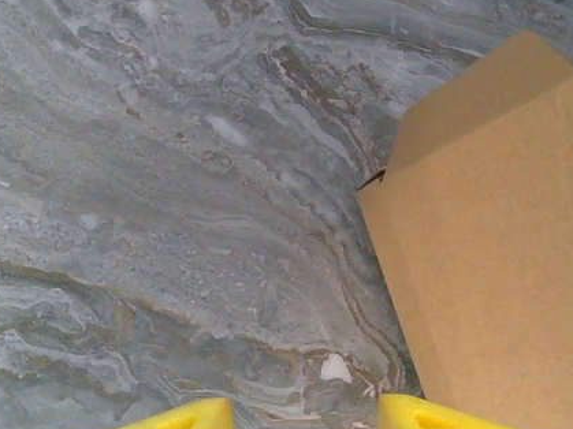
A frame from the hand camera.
* **the spot at pixel (142, 70) depth from viewpoint (centimetres):** 37.7
* **viewer distance to the box panel seen at (562, 250) (centimetres):** 23.5
* **the spot at pixel (44, 347) observed depth (centimetres):** 29.4
* **the spot at pixel (298, 216) depth (centimetres):** 37.6
